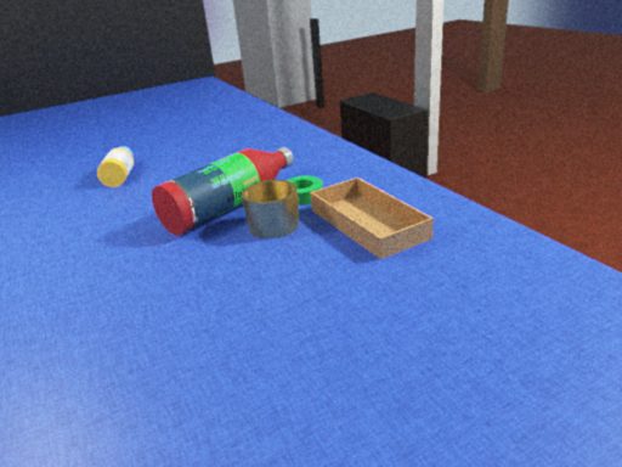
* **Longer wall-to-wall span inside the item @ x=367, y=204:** 6 inches
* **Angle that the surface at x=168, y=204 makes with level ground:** 90°
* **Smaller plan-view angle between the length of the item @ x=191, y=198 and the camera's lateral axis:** 48°
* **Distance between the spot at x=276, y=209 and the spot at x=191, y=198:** 4 inches
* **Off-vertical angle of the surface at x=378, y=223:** 90°
